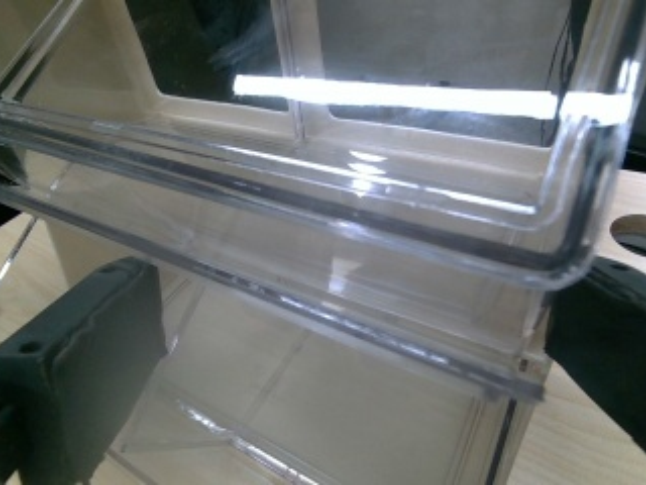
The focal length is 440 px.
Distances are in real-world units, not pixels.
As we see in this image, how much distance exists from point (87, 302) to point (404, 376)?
0.224 meters

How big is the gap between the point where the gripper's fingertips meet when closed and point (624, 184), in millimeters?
363

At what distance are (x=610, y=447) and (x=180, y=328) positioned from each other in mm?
269

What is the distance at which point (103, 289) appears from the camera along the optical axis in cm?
7.5

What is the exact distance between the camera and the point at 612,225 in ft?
1.128

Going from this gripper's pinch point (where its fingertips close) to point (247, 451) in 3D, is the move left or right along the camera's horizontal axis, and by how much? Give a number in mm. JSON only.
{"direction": "left", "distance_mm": 50}

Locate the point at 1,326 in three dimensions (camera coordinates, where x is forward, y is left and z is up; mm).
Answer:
(351, 263, -68)

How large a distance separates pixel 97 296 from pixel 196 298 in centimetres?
27.1

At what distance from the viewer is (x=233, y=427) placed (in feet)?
0.840

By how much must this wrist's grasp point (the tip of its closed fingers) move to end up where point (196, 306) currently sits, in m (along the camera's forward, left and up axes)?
(0.218, 0.102, -0.042)

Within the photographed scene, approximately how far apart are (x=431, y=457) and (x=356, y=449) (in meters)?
0.039

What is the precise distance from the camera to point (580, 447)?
22.4cm

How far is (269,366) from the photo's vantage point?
28.2 cm

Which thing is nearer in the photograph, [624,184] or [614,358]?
[614,358]

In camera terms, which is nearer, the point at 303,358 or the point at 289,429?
the point at 289,429

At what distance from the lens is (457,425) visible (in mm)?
240

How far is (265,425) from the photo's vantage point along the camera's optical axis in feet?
0.835

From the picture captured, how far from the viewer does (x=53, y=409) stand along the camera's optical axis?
6.0cm

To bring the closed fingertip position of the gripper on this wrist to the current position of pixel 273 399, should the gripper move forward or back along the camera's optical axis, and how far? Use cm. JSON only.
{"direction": "forward", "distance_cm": 15.3}

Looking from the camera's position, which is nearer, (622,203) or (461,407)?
(461,407)

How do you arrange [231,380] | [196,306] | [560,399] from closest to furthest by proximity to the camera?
[560,399], [231,380], [196,306]

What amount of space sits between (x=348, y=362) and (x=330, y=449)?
0.055 meters

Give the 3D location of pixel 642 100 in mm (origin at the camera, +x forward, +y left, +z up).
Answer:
(953, -692, 308)

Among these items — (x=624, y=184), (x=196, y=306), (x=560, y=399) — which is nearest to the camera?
(x=560, y=399)

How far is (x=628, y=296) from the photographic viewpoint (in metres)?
0.077

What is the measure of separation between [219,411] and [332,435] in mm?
71

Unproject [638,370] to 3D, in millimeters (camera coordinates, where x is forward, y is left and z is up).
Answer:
(75, -54, -22)
